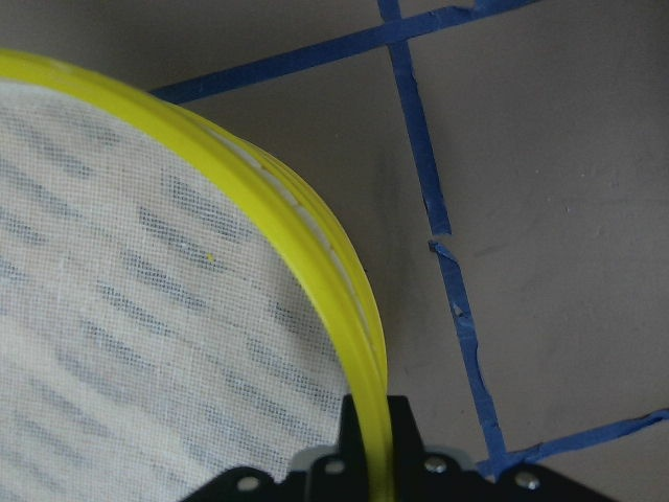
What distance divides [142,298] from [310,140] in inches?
4.67

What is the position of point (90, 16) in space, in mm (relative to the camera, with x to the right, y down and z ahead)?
(-118, -113, 232)

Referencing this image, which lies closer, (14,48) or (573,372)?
(14,48)

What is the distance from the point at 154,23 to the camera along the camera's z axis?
234mm

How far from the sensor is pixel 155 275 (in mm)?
163

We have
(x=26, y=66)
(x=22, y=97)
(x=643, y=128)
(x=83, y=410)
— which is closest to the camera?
(x=26, y=66)

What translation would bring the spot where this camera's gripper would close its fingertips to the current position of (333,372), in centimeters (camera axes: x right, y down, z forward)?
(-1.3, -1.6, 0.5)

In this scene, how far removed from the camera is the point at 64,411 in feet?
0.568

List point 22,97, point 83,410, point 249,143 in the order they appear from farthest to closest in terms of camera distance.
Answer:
point 249,143, point 83,410, point 22,97

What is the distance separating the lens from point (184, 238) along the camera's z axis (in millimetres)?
161

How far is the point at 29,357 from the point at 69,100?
0.090 metres

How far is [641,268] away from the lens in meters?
0.258

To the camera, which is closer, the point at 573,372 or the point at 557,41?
the point at 557,41

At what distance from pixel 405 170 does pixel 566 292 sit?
0.355 feet

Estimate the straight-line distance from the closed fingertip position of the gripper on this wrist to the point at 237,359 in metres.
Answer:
0.051

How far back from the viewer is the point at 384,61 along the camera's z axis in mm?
239

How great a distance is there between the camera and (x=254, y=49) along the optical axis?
0.237 meters

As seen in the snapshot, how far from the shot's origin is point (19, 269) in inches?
6.43

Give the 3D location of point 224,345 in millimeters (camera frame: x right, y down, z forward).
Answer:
(-39, 32, 167)

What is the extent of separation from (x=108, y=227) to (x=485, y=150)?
0.179m

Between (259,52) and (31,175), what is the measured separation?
12.4 cm

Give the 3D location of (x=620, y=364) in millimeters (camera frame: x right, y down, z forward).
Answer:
(155, 62, 266)

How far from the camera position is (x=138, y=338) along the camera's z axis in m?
0.167

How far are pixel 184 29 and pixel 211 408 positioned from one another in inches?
6.96

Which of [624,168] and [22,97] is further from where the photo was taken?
[624,168]

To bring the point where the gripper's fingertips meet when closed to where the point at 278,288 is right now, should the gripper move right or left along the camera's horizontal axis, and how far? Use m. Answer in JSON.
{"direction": "left", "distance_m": 0.031}

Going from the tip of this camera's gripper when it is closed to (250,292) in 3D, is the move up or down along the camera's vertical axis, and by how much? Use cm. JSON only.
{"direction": "up", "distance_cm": 4.4}
